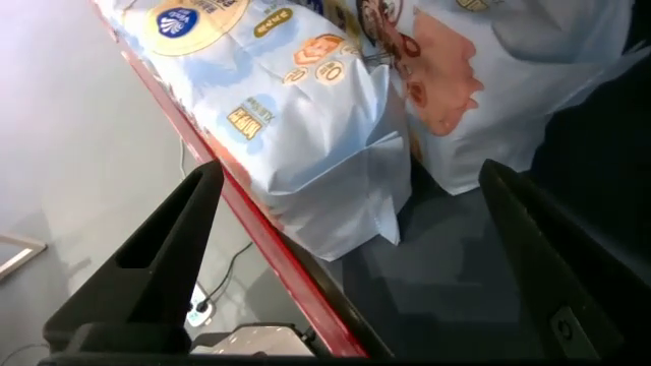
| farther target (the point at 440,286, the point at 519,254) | The point at 440,286 |
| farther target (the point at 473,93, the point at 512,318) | The point at 512,318 |
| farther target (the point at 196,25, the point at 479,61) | The point at 196,25 |
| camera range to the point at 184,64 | 15.2 cm |
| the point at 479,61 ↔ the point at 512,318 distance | 12.8 cm |
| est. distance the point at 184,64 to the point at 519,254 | 15.3 cm |
